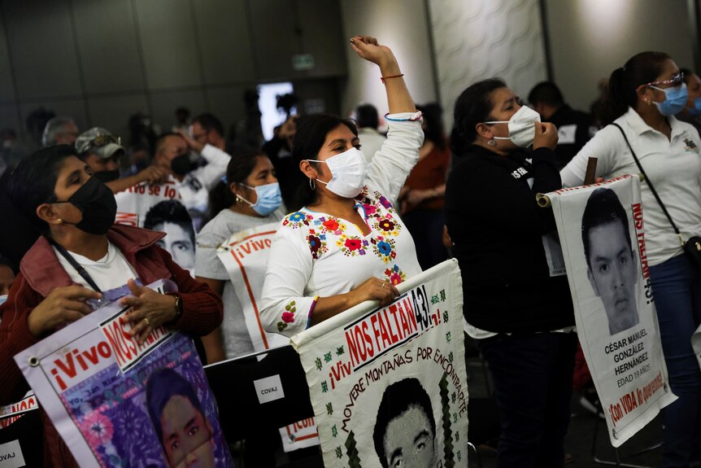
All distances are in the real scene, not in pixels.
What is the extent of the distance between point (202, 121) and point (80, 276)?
14.2 ft

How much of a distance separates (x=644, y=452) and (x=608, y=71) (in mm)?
6010

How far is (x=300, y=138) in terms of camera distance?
2.57m

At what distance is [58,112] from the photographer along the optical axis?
11.5 metres

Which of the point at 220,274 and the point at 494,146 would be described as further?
the point at 220,274

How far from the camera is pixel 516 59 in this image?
10078 mm

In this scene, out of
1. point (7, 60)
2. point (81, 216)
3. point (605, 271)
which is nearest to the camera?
point (81, 216)

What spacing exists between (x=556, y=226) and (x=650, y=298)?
0.64m

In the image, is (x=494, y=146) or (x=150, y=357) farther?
(x=494, y=146)

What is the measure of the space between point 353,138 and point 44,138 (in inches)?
158

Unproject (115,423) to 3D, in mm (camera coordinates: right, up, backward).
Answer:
(-566, -456, -1871)

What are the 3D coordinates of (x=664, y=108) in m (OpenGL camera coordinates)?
(1.29, 0.51, -3.18)

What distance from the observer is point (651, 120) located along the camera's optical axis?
10.6ft

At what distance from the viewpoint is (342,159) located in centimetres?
251

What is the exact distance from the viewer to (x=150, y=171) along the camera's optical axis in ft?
14.4

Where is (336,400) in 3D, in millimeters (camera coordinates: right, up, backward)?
(-39, -454, -2127)

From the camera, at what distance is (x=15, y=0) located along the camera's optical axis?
36.6ft

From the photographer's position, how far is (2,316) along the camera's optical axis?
2008 millimetres

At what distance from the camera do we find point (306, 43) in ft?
44.3

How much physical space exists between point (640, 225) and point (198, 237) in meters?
1.93

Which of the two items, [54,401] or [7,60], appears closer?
[54,401]

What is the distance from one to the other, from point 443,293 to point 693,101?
2.95m

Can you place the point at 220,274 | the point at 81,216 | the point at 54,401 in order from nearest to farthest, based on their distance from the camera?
1. the point at 54,401
2. the point at 81,216
3. the point at 220,274
